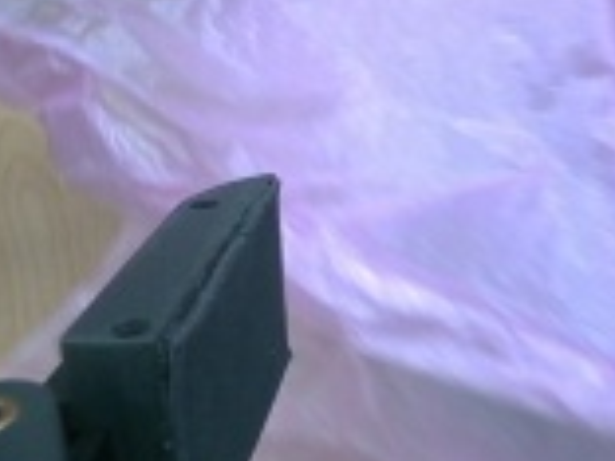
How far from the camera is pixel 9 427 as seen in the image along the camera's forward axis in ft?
0.226

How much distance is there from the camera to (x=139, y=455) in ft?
0.243

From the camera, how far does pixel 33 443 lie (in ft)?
0.219

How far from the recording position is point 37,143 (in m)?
0.482
